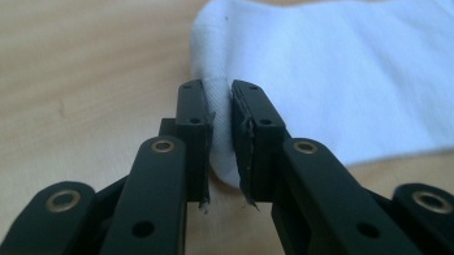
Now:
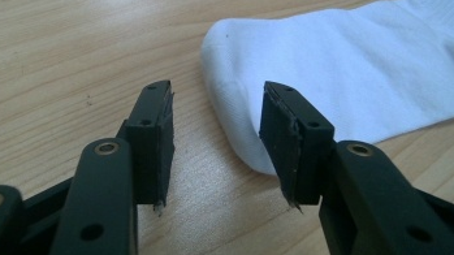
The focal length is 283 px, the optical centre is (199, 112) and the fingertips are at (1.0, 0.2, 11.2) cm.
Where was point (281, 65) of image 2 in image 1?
[276, 62]
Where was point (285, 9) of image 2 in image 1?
[296, 0]
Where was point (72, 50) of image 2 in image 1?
[51, 47]
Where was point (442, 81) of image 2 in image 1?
out of view
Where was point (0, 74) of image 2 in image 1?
out of view
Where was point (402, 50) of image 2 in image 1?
[422, 54]
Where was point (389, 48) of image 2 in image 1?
[409, 54]
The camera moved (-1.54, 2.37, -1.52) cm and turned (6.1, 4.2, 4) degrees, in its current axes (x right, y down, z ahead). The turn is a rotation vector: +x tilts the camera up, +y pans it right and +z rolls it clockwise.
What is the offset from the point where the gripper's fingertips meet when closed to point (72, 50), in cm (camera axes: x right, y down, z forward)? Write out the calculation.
In image 1: (51, 47)
Lens distortion: small
Corrected for the turn = (51, 47) rotated by (-6.1, -4.2, -4) degrees = (23, 87)
Parallax in x = 23 - 72 = -49 px
Pixels from centre = 23 - 199 = -176 px
Depth = (focal length · move right - pixels from centre · move ahead) / parallax = (283 · (-1.54) - (-176) · (-1.52)) / (-49) = (-435.82 - 267.52) / (-49) = -703.34 / (-49) = 14.4 cm
Right of the camera = (x - centre x) · depth / focal length = (72 - 199) · 14.4 / 283 = -6.5 cm
Down from the camera = (y - centre y) · depth / focal length = (50 - 112) · 14.4 / 283 = -3.2 cm
Offset = (right, down, depth) - fingertips = (-6.5, -3.2, 14.4) - (1.0, 0.2, 11.2) = (-7.5, -3.4, 3.2) cm
Between the fingers? no
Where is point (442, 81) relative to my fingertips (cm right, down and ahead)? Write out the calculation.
In image 1: out of view, so can't triangulate
Estimated depth ≈ 14.9 cm
Right of the camera ≈ 13.0 cm
Down from the camera ≈ -1.6 cm
Offset = (right, down, depth) - fingertips = (13.0, -1.6, 14.9) - (1.0, 0.2, 11.2) = (12.0, -1.8, 3.7) cm
Between the fingers? no
